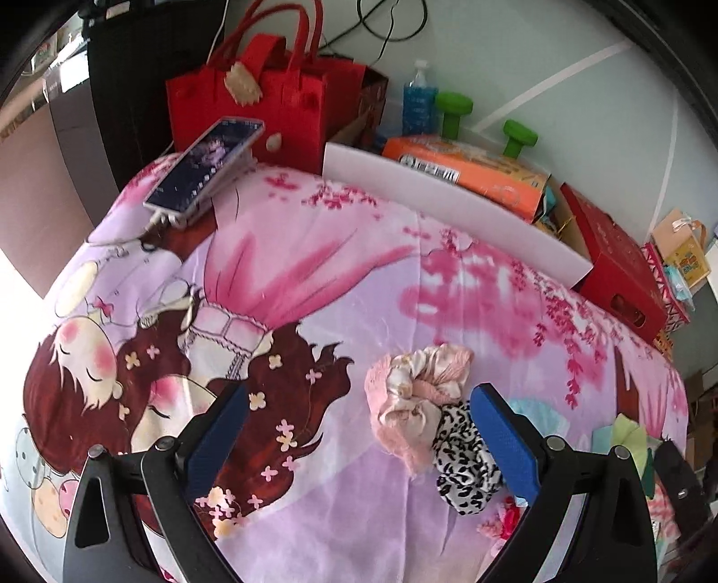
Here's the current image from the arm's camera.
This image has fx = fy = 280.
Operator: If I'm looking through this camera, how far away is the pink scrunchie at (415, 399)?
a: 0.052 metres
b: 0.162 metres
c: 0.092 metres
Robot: b
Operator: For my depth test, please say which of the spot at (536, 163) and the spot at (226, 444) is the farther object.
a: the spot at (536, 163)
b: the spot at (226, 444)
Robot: a
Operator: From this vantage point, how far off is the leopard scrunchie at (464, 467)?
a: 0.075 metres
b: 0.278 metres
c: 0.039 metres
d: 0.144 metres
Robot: d
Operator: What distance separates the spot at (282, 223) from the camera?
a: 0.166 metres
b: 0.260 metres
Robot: b
